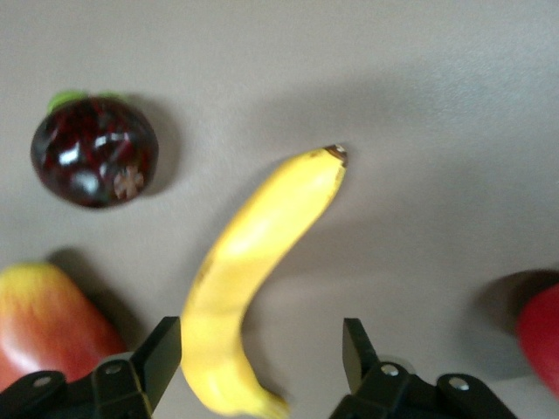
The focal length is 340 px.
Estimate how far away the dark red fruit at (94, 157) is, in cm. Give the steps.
True size ≈ 5.5 cm
Edges: (94, 97), (94, 207)
Apparent size = 207 − 97 = 110 px
Depth = focal length × true size ÷ apparent size = 340 × 5.5 ÷ 110 = 17.0 cm
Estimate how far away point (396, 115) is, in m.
0.203
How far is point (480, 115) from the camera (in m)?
0.201
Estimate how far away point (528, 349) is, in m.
0.198
